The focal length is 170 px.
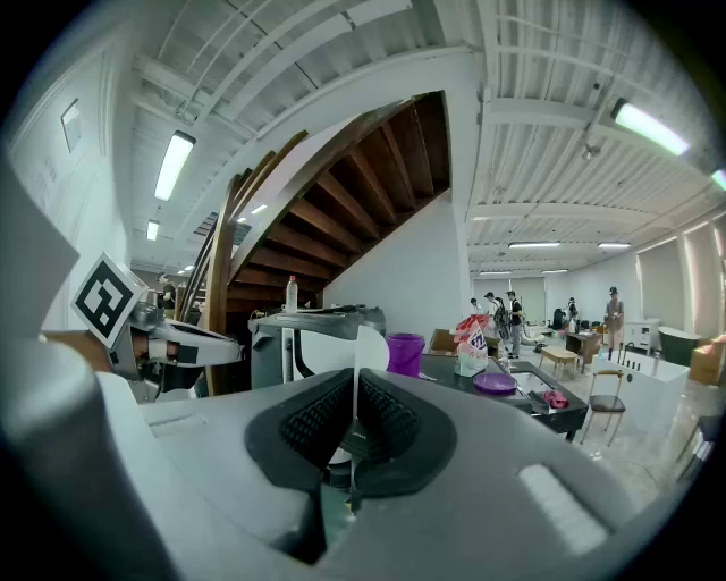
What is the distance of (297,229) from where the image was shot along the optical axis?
1.411 meters

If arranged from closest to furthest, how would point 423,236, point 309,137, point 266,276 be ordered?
point 309,137
point 266,276
point 423,236

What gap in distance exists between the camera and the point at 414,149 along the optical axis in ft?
3.714

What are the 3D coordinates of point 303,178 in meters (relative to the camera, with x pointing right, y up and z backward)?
(-0.361, 0.679, -0.956)

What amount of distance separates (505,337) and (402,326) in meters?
3.468

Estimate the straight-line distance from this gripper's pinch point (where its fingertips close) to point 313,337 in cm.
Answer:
74.8

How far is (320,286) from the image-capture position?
2.320m

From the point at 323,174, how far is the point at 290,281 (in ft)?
2.475

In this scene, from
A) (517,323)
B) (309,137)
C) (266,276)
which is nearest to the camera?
(309,137)

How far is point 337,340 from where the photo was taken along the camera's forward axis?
79.8 cm

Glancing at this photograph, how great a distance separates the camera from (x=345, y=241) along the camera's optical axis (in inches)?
68.02

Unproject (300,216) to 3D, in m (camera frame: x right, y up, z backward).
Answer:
(-0.440, 0.508, -1.165)

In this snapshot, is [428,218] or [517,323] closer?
[428,218]

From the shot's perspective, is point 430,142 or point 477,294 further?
point 477,294

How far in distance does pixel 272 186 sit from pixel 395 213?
127.3cm

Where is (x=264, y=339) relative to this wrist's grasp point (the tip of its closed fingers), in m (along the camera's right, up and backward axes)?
(-0.513, -0.243, -0.735)

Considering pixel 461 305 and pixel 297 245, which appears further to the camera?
pixel 461 305

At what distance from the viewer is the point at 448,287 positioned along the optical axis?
1735mm

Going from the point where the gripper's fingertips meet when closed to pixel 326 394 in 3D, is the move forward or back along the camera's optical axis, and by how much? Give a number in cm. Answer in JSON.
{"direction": "back", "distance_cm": 3.1}

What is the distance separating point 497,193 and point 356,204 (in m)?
1.898

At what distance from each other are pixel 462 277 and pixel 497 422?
1.941 metres

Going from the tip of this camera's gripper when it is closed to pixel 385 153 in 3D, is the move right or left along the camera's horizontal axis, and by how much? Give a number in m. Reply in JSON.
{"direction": "right", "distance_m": 0.188}

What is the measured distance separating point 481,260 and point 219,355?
14.966 feet

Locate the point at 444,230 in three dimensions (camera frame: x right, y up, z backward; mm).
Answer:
(943, 617, -1770)

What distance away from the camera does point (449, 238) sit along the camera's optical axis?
68.87 inches

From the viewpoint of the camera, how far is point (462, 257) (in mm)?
1757

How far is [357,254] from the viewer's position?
210.1 cm
